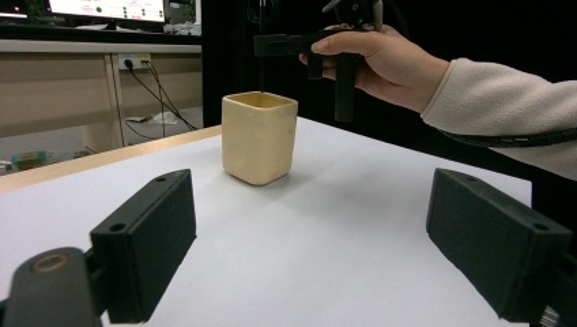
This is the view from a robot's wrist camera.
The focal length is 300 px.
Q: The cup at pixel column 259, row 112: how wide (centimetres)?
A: Probably around 9.8 centimeters.
